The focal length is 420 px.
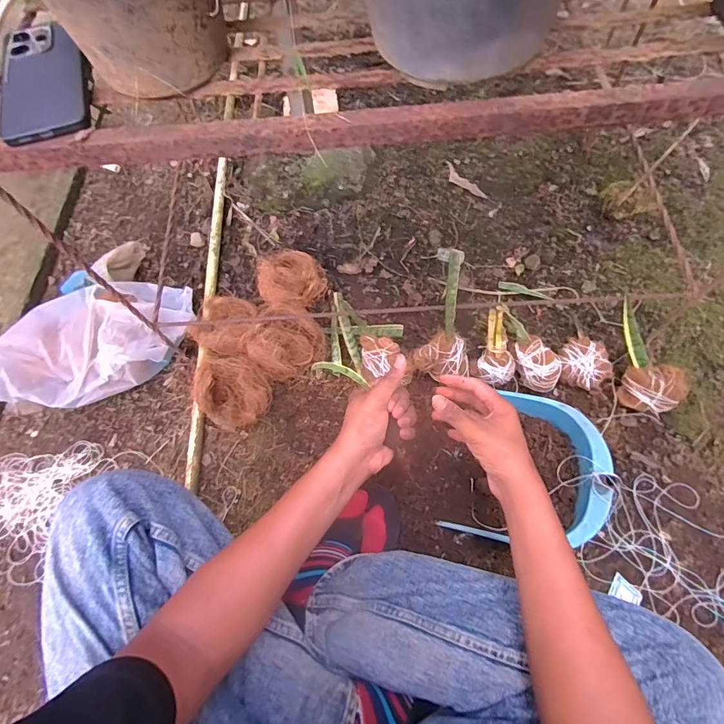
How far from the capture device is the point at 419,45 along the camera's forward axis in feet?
1.164

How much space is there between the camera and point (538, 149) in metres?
1.000

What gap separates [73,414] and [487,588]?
78.1 cm

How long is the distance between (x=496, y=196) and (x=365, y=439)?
74.2cm

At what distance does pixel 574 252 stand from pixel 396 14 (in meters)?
0.704

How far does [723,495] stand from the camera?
715mm

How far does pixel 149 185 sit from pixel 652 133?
125.5 centimetres

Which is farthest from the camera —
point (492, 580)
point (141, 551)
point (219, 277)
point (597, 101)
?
point (219, 277)

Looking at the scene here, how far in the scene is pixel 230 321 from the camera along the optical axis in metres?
0.777

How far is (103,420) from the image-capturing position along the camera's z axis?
2.615ft

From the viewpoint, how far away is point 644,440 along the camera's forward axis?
29.58 inches

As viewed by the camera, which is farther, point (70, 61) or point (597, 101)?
point (70, 61)

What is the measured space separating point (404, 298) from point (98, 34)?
62.7 cm

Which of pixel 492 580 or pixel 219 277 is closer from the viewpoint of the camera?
pixel 492 580

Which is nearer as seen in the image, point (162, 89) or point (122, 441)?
point (162, 89)

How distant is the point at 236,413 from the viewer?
718 mm

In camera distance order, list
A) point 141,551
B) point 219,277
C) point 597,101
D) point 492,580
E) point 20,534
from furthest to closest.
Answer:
point 219,277 → point 20,534 → point 492,580 → point 141,551 → point 597,101

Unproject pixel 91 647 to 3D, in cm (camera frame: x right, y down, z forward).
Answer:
(-26.0, 27.5, 40.5)

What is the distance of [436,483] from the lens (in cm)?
71.0

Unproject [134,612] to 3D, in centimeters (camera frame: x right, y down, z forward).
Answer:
(-22.8, 25.1, 42.3)

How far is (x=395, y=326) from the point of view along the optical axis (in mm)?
849

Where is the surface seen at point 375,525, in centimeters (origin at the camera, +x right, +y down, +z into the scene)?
(2.2, 25.5, 65.9)

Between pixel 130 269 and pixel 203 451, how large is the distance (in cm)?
44.8
